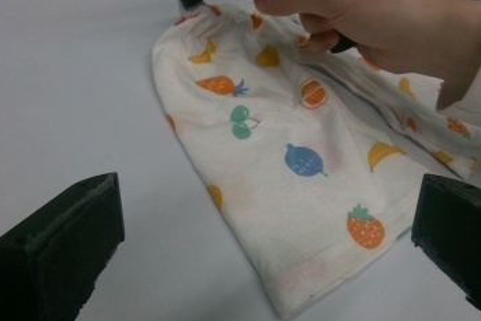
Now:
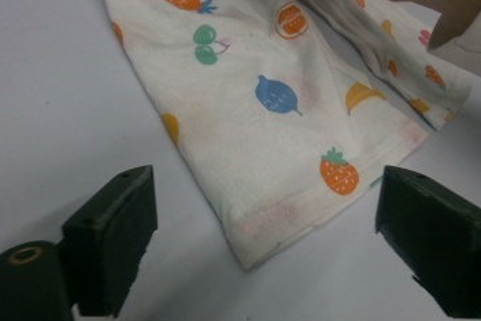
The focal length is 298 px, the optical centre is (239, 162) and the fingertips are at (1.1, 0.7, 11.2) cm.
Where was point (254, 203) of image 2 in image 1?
[288, 260]
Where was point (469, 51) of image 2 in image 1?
[471, 112]
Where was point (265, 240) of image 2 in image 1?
[299, 293]
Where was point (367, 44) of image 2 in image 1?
[386, 104]
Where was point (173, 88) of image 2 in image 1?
[216, 162]
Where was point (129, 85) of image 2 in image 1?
[181, 164]
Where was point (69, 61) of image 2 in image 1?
[135, 149]
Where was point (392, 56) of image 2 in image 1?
[410, 114]
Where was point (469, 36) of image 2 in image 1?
[467, 101]
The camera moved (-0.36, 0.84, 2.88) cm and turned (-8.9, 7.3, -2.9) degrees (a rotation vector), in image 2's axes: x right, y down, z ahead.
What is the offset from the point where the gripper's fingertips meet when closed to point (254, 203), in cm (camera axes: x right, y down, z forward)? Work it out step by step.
In image 1: (288, 260)
Lens distortion: small
Without the rotation = (288, 260) rotated by (8.9, -7.3, 2.9) degrees = (245, 211)
Shift in x = 245 - 254 = -9 px, too small to triangulate
Estimated depth ~ 13.4 cm
Right of the camera = (x - centre x) * depth / focal length = (254 - 239) * 13.4 / 298 = 0.7 cm
Down from the camera = (y - centre y) * depth / focal length = (203 - 162) * 13.4 / 298 = 1.8 cm
Offset = (right, down, depth) - fingertips = (0.7, 1.8, 13.4) - (1.1, 0.7, 11.2) = (-0.4, 1.1, 2.2) cm
Is that point where the fingertips would close? no
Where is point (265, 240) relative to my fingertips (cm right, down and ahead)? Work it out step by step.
In image 1: (299, 293)
Lens distortion: small
Without the rotation = (299, 293) rotated by (8.9, -7.3, 2.9) degrees = (253, 241)
Shift in x = 253 - 265 = -12 px
Pixels from centre = 253 - 239 = 14 px
Depth = (focal length * move right - pixels from centre * move ahead) / shift = (298 * (-0.36) - 14 * 2.88) / (-12) = (-107.28 - 40.32) / (-12) = -147.6 / (-12) = 12.3 cm
Right of the camera = (x - centre x) * depth / focal length = (265 - 239) * 12.3 / 298 = 1.1 cm
Down from the camera = (y - centre y) * depth / focal length = (240 - 162) * 12.3 / 298 = 3.2 cm
Offset = (right, down, depth) - fingertips = (1.1, 3.2, 12.3) - (1.1, 0.7, 11.2) = (0.0, 2.5, 1.1) cm
Is that point where the fingertips would close? no
